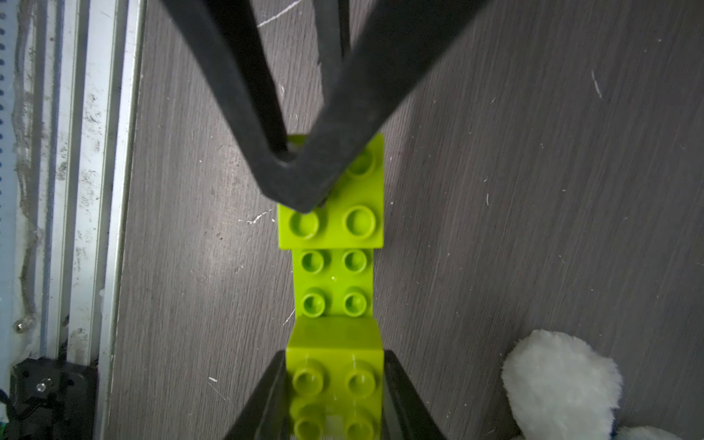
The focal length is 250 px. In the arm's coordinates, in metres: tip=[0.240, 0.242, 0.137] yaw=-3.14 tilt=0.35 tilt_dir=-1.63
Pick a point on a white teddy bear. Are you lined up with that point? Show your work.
White teddy bear: pixel (560, 380)
Where the gripper would land: (337, 263)
Offset right in the image ≈ 0.158 m
Offset up in the image ≈ -0.062 m
Image right, in the arm's axes = (cos(yaw), sin(yaw)) = (cos(-3.14), sin(-3.14)) = (-1.000, -0.002)
Image up, in the arm's axes = (-sin(yaw), cos(yaw)) = (0.002, -1.000)
Move = offset right × image right + offset up × image up = 0.158 × (-1.000, -0.002) + (-0.062) × (0.002, -1.000) = (-0.158, 0.062) m
Target = tip + move = (0.240, 0.242) + (-0.158, 0.062) = (0.082, 0.304) m
Length of the move = √((-0.158)² + 0.062²) = 0.170 m
Lined up (within 0.02 m)? 0.170 ≥ 0.02, so no
